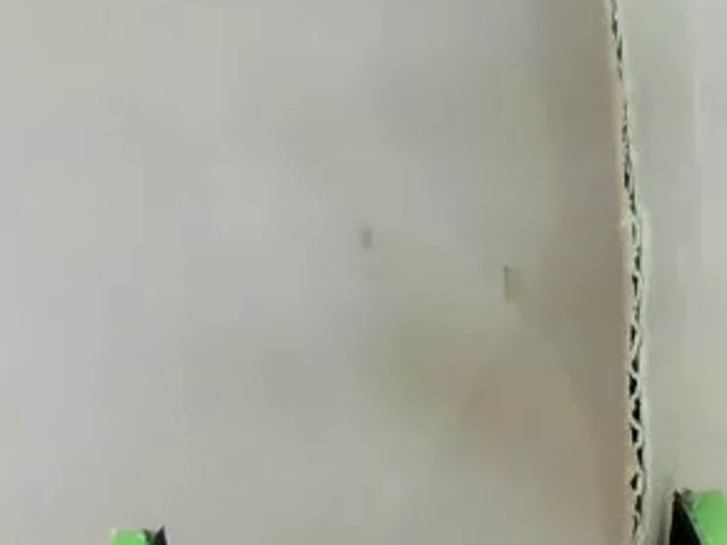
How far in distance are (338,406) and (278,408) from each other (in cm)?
2.5

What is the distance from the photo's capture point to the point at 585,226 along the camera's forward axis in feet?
1.06

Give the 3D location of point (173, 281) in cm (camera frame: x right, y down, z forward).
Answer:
(-7.7, 0.3, 36.1)

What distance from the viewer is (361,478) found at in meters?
0.35

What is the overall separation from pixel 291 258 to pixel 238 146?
4.9cm

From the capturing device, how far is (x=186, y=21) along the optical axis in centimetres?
35.2

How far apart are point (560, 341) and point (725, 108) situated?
4.13 inches

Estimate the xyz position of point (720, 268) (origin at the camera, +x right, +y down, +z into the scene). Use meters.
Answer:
(0.130, -0.002, 0.310)

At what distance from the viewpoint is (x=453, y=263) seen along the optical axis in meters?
0.34

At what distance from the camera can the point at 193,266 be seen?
35.8 centimetres

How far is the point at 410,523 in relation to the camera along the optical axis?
0.35 m

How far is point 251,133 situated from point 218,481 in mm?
142

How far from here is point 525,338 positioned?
0.33m

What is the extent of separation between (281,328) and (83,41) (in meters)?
0.15

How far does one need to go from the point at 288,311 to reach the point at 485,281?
0.255 ft

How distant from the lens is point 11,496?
38.6 centimetres

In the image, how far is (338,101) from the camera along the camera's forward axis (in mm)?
341

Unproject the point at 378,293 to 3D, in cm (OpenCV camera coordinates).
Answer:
(0.6, 0.8, 34.3)
